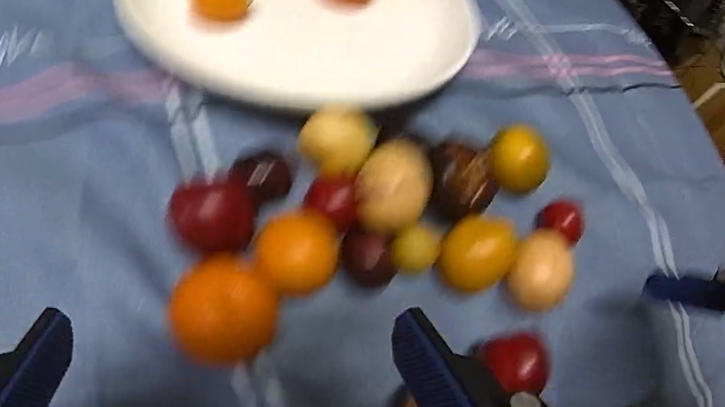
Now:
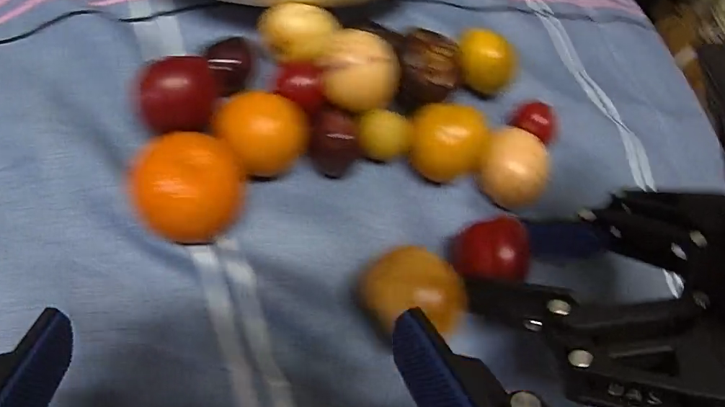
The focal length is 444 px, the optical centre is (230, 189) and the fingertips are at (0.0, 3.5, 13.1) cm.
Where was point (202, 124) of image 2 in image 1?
[235, 246]
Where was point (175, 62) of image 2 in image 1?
[210, 188]
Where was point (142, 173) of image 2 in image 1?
[177, 299]
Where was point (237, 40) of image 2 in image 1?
[271, 149]
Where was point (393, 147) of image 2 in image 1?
[423, 258]
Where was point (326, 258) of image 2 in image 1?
[355, 376]
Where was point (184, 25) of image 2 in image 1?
[215, 124]
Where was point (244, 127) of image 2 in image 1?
[279, 257]
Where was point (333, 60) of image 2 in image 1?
[367, 184]
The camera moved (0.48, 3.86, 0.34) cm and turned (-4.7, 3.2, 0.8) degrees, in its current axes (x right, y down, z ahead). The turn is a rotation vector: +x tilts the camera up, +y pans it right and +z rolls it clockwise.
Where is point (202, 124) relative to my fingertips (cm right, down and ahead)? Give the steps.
Match in image 1: (235, 246)
Lens distortion: small
Without the rotation = (235, 246) rotated by (4.7, -3.2, -0.8) degrees = (211, 209)
Parallax in y = 209 − 124 = 85 px
Pixels from centre = 209 − 189 = 20 px
Depth = (focal length × move down − pixels from centre × move ahead) ÷ parallax = (444 × 3.86 − 20 × 0.34) ÷ 85 = (1713.84 − 6.8) ÷ 85 = 1707.04 ÷ 85 = 20.1 cm
Right of the camera = (x − centre x) × depth ÷ focal length = (202 − 230) × 20.1 ÷ 444 = -1.3 cm
Down from the camera = (y − centre y) × depth ÷ focal length = (124 − 189) × 20.1 ÷ 444 = -2.9 cm
Offset = (right, down, depth) − fingertips = (-1.3, -2.9, 20.1) − (0.0, 3.5, 13.1) = (-1.3, -6.4, 7.0) cm
Between the fingers? no
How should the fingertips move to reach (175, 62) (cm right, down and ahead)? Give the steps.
Match in image 1: (210, 188)
Lens distortion: small
Without the rotation = (210, 188) rotated by (4.7, -3.2, -0.8) degrees = (185, 152)
Parallax in y = 152 − 62 = 90 px
Pixels from centre = 152 − 189 = -37 px
Depth = (focal length × move down − pixels from centre × move ahead) ÷ parallax = (444 × 3.86 − (-37) × 0.34) ÷ 90 = (1713.84 − (-12.58)) ÷ 90 = 1726.42 ÷ 90 = 19.2 cm
Right of the camera ≈ -2.4 cm
Down from the camera ≈ -5.7 cm
Offset = (right, down, depth) − fingertips = (-2.4, -5.7, 19.2) − (0.0, 3.5, 13.1) = (-2.4, -9.2, 6.1) cm
Between the fingers? no
